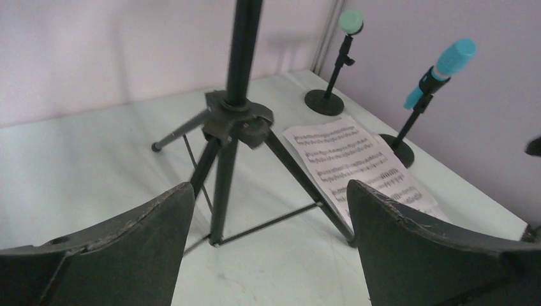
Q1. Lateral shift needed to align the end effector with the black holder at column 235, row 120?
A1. Left: 0.028 m

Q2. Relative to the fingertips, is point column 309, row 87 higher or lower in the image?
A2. Higher

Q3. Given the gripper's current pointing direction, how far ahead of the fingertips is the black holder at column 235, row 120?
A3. 0.086 m

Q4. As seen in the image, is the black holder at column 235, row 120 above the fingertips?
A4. Yes

